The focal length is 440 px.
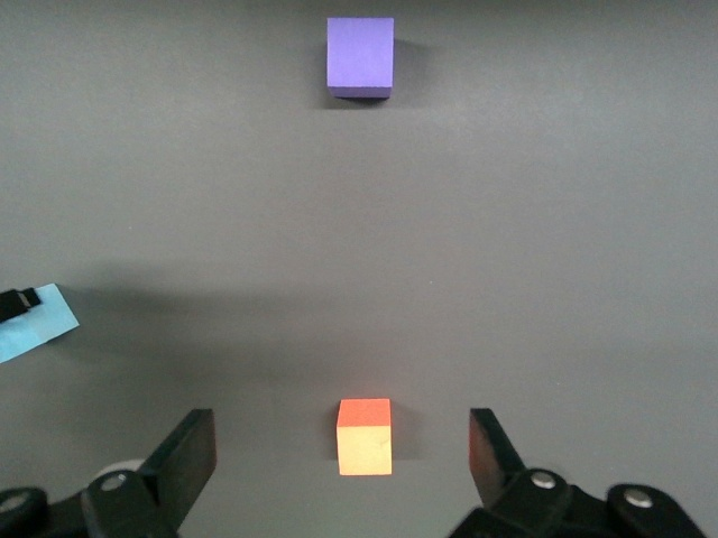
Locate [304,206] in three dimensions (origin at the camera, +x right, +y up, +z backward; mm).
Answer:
(-64, 72, -487)

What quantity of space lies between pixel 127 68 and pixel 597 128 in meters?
0.506

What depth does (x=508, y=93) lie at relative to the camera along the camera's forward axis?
17.87 inches

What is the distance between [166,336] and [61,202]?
19.6 cm

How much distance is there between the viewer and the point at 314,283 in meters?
0.506

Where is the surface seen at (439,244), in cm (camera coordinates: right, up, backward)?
(8.7, 2.9, -49.1)

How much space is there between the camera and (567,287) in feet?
1.630

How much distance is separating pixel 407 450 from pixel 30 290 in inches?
18.83

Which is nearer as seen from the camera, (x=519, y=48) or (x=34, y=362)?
(x=519, y=48)

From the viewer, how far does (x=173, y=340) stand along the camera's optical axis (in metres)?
0.528

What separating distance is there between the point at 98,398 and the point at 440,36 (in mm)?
592

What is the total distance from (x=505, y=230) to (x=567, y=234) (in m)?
0.069

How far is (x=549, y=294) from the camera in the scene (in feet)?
1.639

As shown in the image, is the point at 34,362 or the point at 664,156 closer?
the point at 664,156

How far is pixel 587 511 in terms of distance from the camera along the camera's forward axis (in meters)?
0.100

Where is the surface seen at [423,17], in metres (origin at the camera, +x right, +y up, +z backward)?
(0.063, 0.259, -0.441)

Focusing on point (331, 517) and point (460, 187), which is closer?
point (460, 187)

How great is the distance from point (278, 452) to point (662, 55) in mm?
627

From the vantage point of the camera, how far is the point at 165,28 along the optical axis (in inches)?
17.74

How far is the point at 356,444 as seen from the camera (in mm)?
488

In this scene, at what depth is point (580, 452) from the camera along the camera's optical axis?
543 mm
